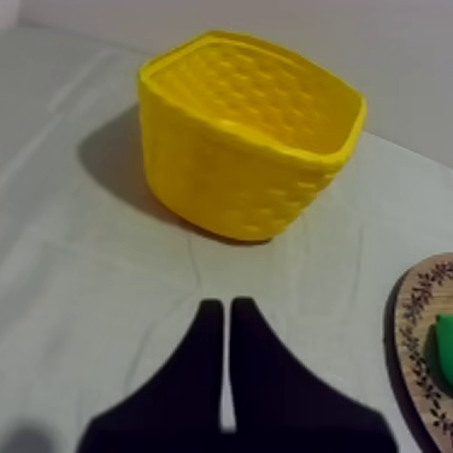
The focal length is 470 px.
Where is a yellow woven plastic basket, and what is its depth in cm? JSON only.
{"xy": [252, 117], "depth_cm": 55.8}
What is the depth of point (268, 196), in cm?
38.3
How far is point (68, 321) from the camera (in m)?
0.318
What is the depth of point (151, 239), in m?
0.405
